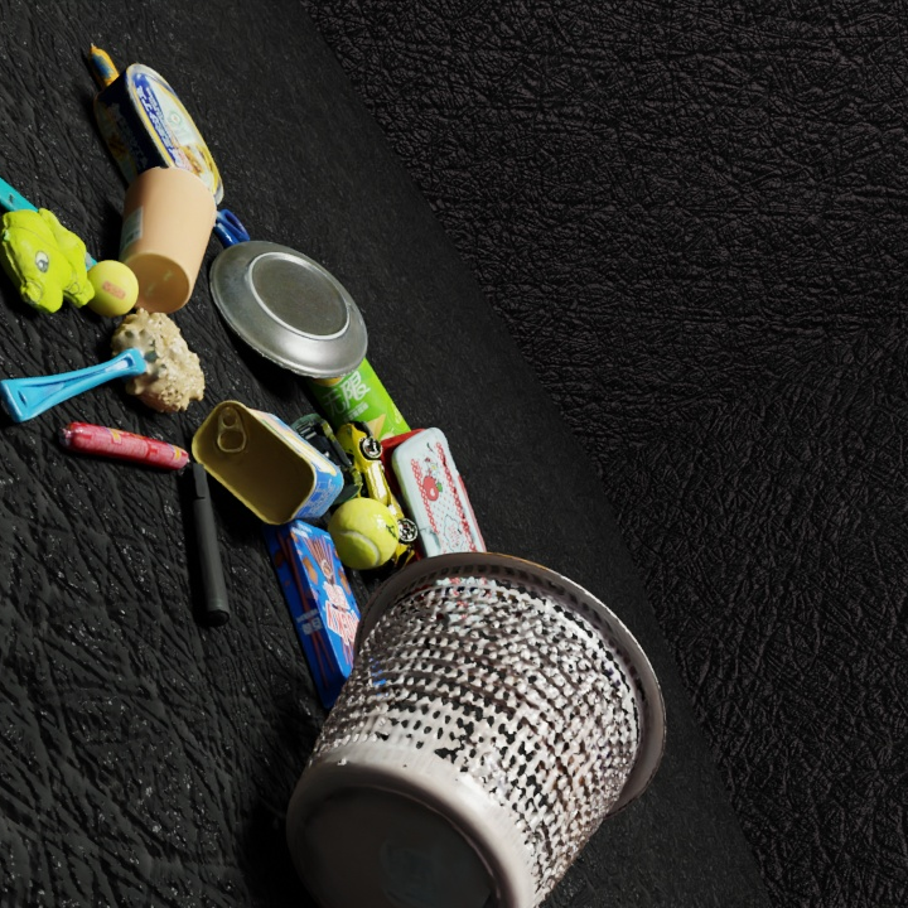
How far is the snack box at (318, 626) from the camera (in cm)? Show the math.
Edge pixels: (266, 526), (330, 708)
Physical span ≈ 15.4 cm
Span in the image = √((330 - 266)² + (708 - 526)²) = 193 px
Focal length ≈ 1160 px
Depth = focal length × physical span / span in the image = 1160 × 15.4 / 193 = 92.6 cm
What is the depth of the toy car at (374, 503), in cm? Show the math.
Edge pixels: (346, 424), (398, 562)
Physical span ≈ 14.2 cm
Span in the image = √((398 - 346)² + (562 - 424)²) = 147 px
Depth = focal length × physical span / span in the image = 1160 × 14.2 / 147 = 112.1 cm
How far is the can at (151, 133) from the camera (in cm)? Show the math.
Edge pixels: (136, 63), (219, 203)
Physical span ≈ 14.8 cm
Span in the image = √((219 - 136)² + (203 - 63)²) = 163 px
Depth = focal length × physical span / span in the image = 1160 × 14.8 / 163 = 105.3 cm
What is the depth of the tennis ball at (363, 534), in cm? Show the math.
Edge pixels: (363, 497), (363, 570)
Physical span ≈ 6.7 cm
Span in the image = 570 - 497 = 73 px
Depth = focal length × physical span / span in the image = 1160 × 6.7 / 73 = 106.5 cm
